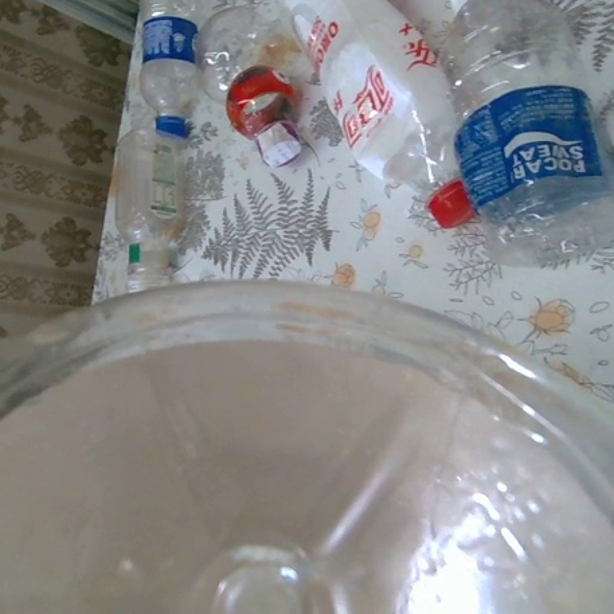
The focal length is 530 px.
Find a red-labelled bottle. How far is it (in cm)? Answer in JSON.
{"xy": [264, 100], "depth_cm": 40.4}
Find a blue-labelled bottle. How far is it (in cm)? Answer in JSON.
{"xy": [547, 191], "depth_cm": 22.6}
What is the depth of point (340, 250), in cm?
38.4
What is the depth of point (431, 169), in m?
0.306
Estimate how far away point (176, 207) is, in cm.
52.8
